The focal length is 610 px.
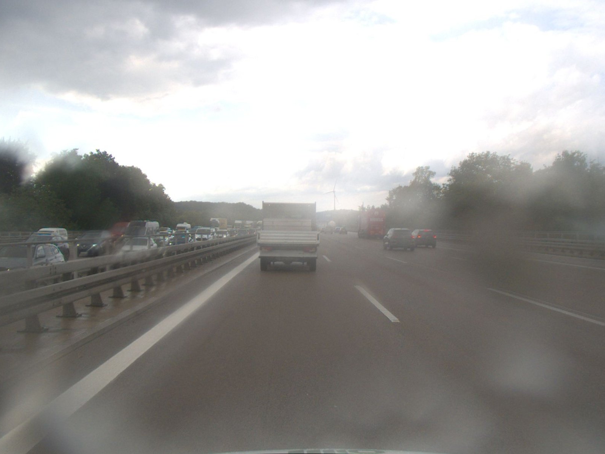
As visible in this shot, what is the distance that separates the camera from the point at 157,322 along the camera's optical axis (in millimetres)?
9741

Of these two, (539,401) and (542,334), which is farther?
(542,334)

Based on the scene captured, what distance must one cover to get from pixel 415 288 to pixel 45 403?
38.9 ft

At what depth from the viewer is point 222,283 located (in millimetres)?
16378

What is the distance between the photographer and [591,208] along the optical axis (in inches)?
3002

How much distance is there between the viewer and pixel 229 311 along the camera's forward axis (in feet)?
36.3

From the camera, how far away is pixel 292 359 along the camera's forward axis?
23.2 feet

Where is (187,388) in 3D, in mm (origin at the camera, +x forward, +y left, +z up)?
(5862, 1102, -1472)

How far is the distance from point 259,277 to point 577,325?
10.6m

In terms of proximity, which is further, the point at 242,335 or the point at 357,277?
the point at 357,277

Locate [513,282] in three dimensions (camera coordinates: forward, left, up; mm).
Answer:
(18210, -6285, -1574)

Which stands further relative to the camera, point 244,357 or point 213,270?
point 213,270

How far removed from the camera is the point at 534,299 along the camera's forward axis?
44.7ft

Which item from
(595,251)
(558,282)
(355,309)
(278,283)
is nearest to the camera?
(355,309)

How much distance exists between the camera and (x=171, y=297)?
13.2 metres

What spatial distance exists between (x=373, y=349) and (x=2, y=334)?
480cm

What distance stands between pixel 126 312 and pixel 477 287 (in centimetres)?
970

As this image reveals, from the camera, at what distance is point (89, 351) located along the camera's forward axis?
742 centimetres

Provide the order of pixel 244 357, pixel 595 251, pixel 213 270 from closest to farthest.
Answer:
pixel 244 357, pixel 213 270, pixel 595 251

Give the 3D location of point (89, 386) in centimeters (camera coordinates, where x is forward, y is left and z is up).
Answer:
(579, 201, -144)

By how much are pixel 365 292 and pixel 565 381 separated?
8398 mm

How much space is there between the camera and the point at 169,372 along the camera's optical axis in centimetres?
649

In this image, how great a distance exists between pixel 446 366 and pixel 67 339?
183 inches
